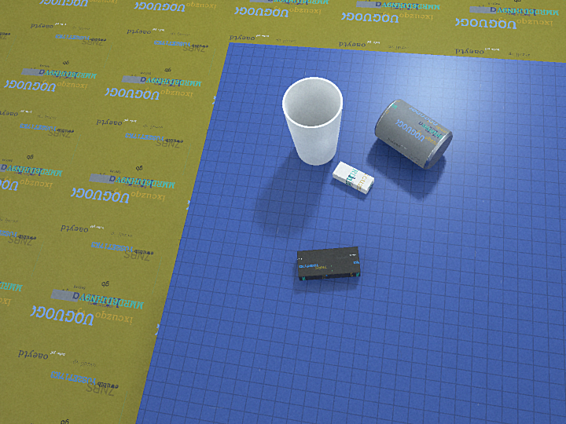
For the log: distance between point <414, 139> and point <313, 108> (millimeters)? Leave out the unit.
176

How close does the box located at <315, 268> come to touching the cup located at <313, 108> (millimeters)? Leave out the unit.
160

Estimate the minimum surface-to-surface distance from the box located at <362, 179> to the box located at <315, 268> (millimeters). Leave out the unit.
102

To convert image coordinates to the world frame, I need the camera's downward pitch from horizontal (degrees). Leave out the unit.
66

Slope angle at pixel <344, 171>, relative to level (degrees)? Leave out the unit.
0

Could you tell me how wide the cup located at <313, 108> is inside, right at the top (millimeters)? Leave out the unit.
87

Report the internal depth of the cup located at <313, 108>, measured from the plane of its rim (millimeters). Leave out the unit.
133

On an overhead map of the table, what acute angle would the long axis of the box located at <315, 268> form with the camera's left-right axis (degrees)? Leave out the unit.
3

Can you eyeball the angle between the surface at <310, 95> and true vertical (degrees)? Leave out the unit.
4

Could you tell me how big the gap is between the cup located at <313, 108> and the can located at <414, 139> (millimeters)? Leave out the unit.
62

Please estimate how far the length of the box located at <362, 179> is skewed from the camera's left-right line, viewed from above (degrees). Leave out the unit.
33

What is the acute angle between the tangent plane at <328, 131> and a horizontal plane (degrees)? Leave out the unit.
86

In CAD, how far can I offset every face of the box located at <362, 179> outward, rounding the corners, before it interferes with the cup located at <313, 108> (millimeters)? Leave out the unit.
19

